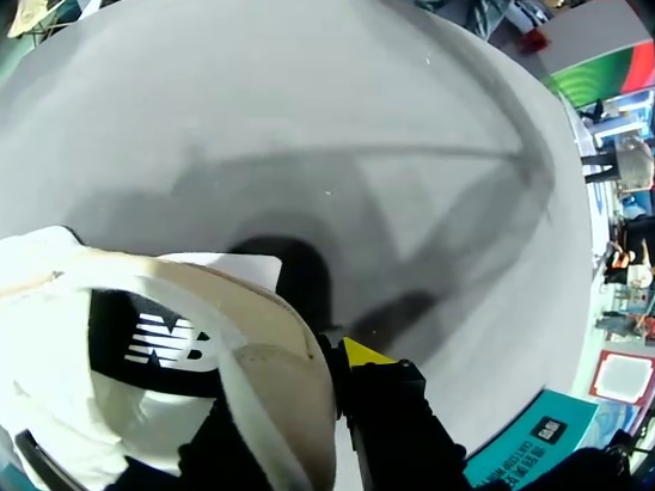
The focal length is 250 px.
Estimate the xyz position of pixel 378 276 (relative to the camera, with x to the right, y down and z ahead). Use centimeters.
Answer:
(3.4, 2.1, 16.6)

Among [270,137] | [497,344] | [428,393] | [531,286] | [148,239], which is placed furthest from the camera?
[531,286]

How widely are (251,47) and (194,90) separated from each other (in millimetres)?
57

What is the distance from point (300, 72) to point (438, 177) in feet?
0.44

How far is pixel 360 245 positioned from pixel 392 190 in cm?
4.7

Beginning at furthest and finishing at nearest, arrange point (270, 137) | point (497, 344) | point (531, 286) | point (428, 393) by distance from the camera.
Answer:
point (531, 286) → point (497, 344) → point (428, 393) → point (270, 137)

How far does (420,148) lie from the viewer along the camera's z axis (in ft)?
0.60

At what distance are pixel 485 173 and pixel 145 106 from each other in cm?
29.5

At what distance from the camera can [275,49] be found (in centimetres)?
14.7

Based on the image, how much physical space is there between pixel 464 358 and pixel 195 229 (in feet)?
0.79

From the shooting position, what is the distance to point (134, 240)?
11.9 centimetres

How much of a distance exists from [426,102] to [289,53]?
12.4 cm

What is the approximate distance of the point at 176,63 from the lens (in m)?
0.12

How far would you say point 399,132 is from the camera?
0.578 feet

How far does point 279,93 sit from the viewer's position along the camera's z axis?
5.84 inches

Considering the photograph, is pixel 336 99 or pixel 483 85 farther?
pixel 483 85

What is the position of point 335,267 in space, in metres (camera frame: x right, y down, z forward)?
(0.005, 0.013, 0.157)

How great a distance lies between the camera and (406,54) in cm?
18.6

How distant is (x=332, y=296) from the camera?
156 millimetres

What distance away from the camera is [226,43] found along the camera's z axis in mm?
135

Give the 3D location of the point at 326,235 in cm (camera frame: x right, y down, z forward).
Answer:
(0.0, -0.6, 15.6)

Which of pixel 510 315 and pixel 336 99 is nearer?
pixel 336 99

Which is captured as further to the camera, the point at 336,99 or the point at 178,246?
the point at 336,99
